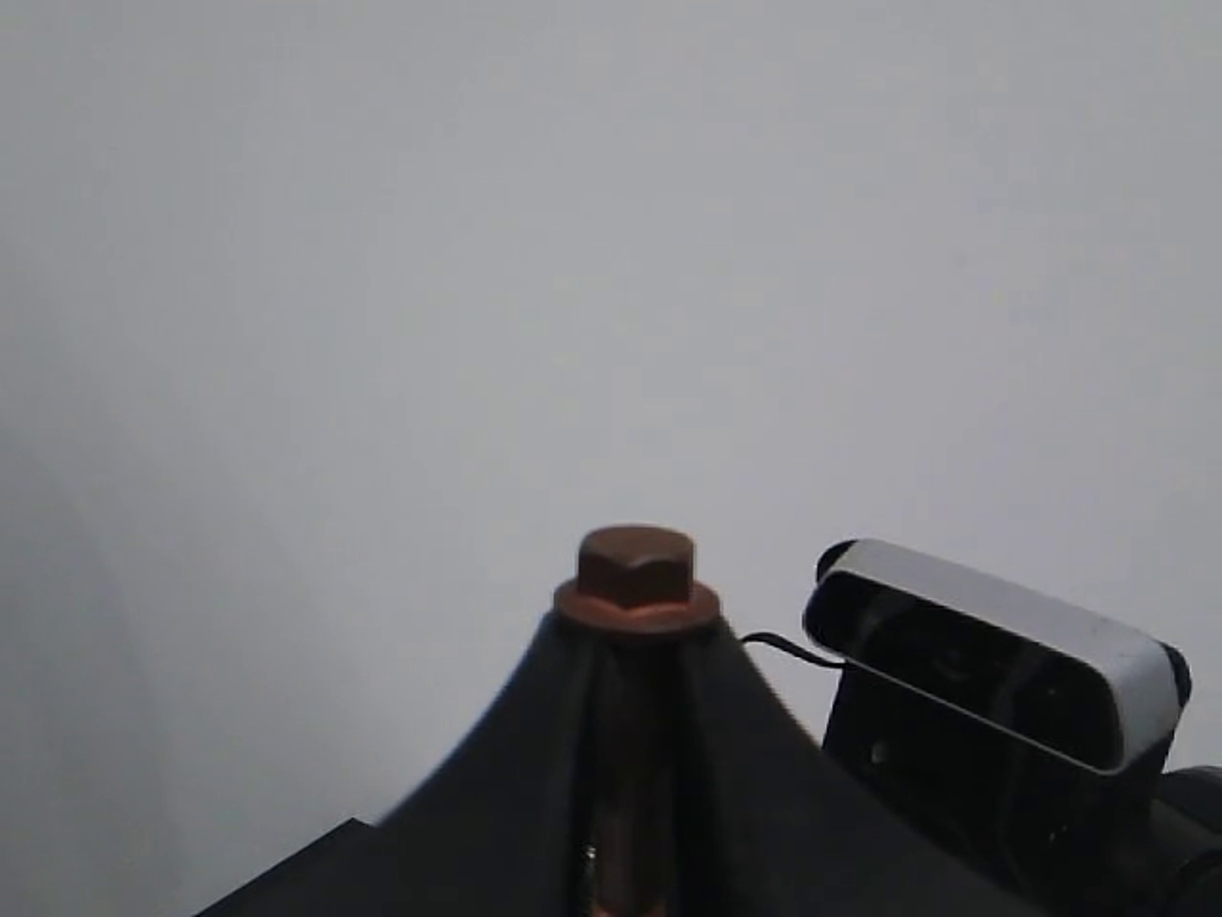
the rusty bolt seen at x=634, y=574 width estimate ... 1.4 centimetres.
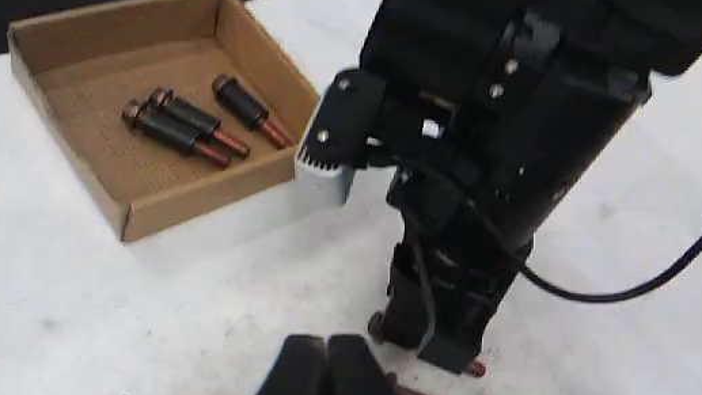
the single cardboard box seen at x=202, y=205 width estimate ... 16.7 centimetres.
